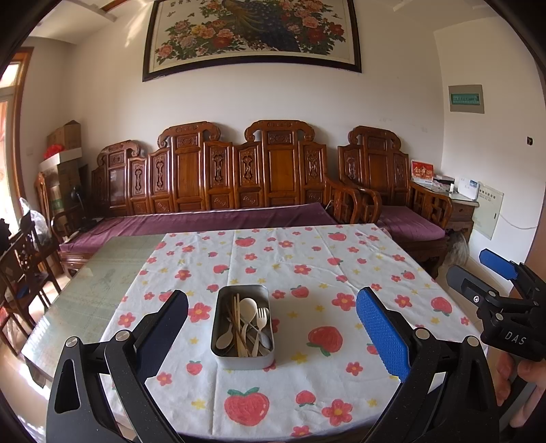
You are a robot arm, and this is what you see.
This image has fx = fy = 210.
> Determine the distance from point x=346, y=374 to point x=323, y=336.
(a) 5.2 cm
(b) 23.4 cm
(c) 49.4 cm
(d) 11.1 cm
(d)
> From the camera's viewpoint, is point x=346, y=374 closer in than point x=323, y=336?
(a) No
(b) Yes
(b)
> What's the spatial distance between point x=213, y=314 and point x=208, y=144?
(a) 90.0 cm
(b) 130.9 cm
(b)
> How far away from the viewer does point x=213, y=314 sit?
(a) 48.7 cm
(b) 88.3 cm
(a)
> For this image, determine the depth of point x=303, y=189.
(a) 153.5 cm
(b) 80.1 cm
(a)
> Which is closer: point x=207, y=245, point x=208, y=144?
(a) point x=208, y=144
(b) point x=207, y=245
(b)
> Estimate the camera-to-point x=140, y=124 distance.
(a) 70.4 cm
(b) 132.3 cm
(b)
